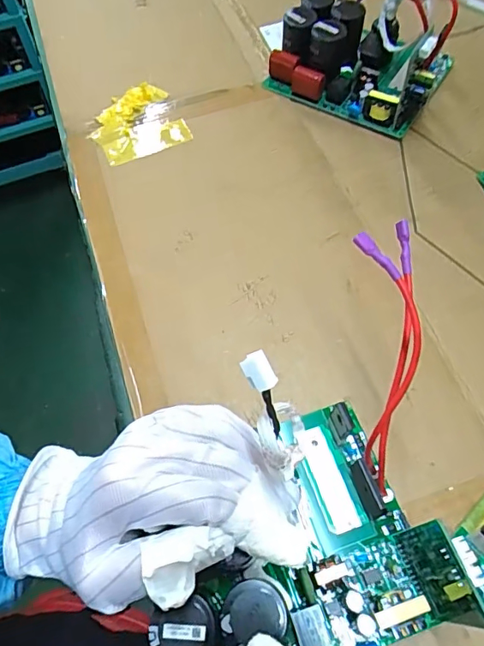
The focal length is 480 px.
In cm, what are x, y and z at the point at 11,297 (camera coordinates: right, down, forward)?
(-55.9, -6.1, 116.2)

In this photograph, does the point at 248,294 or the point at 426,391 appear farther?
the point at 248,294

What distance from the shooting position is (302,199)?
387 millimetres

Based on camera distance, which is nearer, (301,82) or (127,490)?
(127,490)

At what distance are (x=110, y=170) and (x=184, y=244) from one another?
0.338 feet

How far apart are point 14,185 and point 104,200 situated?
3.340 feet

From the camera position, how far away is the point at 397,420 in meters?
0.30

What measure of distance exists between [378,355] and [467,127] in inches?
9.77

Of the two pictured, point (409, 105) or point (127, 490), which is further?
point (409, 105)

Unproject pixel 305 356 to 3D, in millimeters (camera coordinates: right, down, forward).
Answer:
(42, 22, 322)

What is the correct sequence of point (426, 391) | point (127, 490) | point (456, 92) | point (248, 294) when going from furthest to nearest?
point (456, 92) > point (248, 294) > point (426, 391) > point (127, 490)

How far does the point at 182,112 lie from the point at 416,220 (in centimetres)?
22.6

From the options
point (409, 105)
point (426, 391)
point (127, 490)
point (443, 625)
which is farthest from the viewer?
point (409, 105)

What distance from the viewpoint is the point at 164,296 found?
343 mm

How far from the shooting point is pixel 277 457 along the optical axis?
20.1 cm

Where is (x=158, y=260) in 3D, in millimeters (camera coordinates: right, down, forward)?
(-62, -47, 362)

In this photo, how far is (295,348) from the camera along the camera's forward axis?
32.4 cm

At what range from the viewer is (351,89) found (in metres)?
0.44

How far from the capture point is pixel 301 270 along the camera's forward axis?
35.2 cm

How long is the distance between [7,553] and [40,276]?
40.24 inches

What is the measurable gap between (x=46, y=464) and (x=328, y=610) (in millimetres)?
172

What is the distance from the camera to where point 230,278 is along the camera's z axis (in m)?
0.35

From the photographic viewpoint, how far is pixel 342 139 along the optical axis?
1.391 feet
